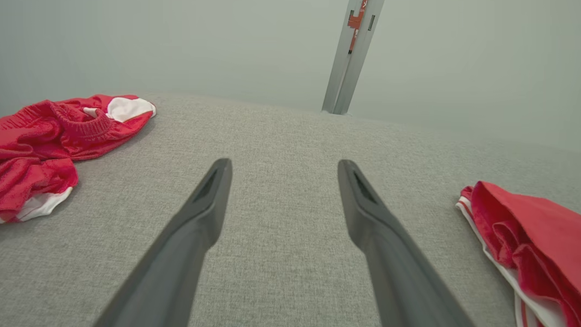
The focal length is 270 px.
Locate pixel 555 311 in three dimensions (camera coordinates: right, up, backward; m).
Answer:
(0.177, -0.099, -0.179)

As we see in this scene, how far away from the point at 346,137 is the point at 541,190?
0.26 metres

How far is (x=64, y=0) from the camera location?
22.16 inches

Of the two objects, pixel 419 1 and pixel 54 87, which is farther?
pixel 54 87

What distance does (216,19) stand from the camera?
0.61 metres

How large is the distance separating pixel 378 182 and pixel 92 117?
310mm

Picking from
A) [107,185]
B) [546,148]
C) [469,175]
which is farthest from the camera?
[546,148]

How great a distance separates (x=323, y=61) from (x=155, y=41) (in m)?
0.43

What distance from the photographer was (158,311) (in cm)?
5.7

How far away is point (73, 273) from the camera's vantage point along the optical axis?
16.8cm

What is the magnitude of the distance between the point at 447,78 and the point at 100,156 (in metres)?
0.80

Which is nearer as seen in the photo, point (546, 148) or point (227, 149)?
point (227, 149)

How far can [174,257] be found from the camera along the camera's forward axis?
6.6cm

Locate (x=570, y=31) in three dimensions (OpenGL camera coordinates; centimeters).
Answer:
(71.3, 33.4, -65.7)

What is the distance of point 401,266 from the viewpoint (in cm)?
6.7

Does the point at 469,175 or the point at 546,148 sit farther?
the point at 546,148

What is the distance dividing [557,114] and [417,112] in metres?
0.44

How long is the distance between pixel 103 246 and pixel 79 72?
0.71m

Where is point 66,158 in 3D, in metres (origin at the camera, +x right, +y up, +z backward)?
(-0.201, 0.004, -0.224)

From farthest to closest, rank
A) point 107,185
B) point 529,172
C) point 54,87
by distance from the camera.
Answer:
point 54,87, point 529,172, point 107,185

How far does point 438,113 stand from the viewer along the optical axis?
783 mm

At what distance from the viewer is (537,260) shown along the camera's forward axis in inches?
7.77

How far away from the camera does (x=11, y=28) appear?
585 millimetres
